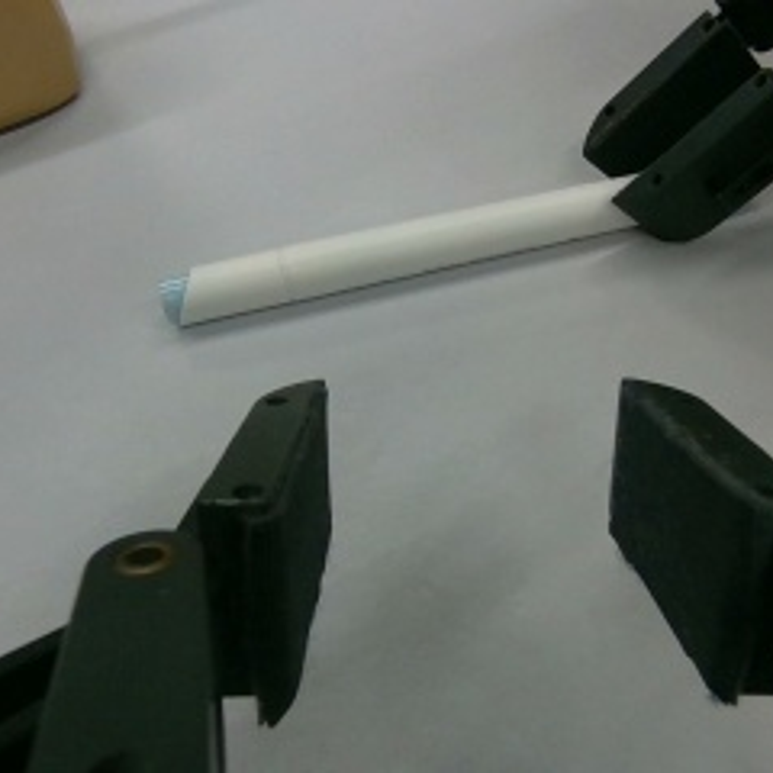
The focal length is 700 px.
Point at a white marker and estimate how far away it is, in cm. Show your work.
Location: (314, 268)
Opposite edges: (166, 301), (610, 204)
Size in the image = √((610 − 166)² + (301 − 204)²) = 454 px
Actual size ≈ 10.8 cm
Depth = focal length × actual size / size in the image = 700 × 10.8 / 454 = 16.7 cm
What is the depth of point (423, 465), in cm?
14.0
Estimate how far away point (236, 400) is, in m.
0.150
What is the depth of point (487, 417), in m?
0.146
